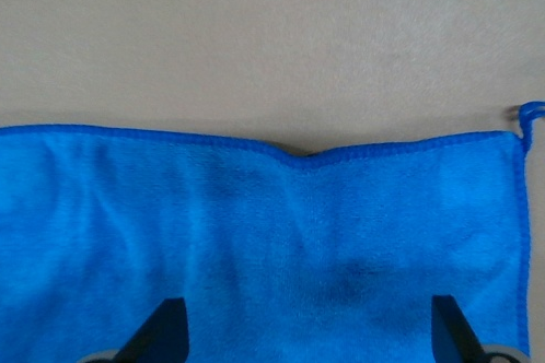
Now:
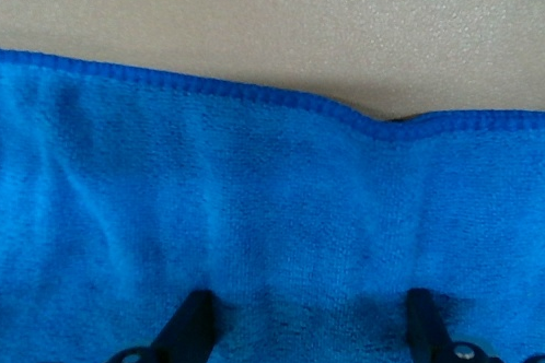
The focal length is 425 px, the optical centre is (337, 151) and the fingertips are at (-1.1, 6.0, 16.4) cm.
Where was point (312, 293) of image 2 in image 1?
[265, 274]
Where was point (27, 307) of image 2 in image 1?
[74, 295]
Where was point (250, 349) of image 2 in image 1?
[224, 314]
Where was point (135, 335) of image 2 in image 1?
[146, 311]
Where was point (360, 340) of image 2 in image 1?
[298, 306]
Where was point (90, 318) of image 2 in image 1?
[115, 301]
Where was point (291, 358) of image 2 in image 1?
[254, 322]
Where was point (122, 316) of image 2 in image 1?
[136, 299]
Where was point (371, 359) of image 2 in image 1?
[307, 320]
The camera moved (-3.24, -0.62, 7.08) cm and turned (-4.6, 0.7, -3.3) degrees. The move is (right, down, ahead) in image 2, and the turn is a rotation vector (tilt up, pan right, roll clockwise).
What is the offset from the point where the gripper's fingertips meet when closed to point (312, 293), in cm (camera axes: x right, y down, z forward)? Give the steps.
In image 1: (265, 274)
Lens distortion: small
Without the rotation = (265, 274) rotated by (4.6, -0.7, 3.3) degrees = (255, 234)
Shift in y = 234 − 293 = -59 px
Pixels from centre = 234 − 151 = 83 px
Depth = (focal length × move down − pixels from centre × move ahead) ÷ shift = (425 × (-0.62) − 83 × 7.08) ÷ (-59) = (-263.5 − 587.64) ÷ (-59) = -851.14 ÷ (-59) = 14.4 cm
Right of the camera = (x − centre x) × depth ÷ focal length = (312 − 337) × 14.4 ÷ 425 = -0.8 cm
Down from the camera = (y − centre y) × depth ÷ focal length = (293 − 151) × 14.4 ÷ 425 = 4.8 cm
From the fingertips = (right, down, depth) − fingertips = (-0.8, 4.8, 14.4) − (-1.1, 6.0, 16.4) = (0.3, -1.2, -2.0) cm
Between the fingers? maybe
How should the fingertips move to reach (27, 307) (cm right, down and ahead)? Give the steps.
In image 1: (74, 295)
Lens distortion: small
Without the rotation = (74, 295) rotated by (4.6, -0.7, 3.3) degrees = (66, 244)
Shift in y = 244 − 307 = -63 px
Pixels from centre = 244 − 151 = 93 px
Depth = (focal length × move down − pixels from centre × move ahead) ÷ shift = (425 × (-0.62) − 93 × 7.08) ÷ (-63) = (-263.5 − 658.44) ÷ (-63) = -921.94 ÷ (-63) = 14.6 cm
Right of the camera ≈ -10.8 cm
Down from the camera ≈ 5.4 cm
From the fingertips = (right, down, depth) − fingertips = (-10.8, 5.4, 14.6) − (-1.1, 6.0, 16.4) = (-9.7, -0.6, -1.8) cm
Between the fingers? no
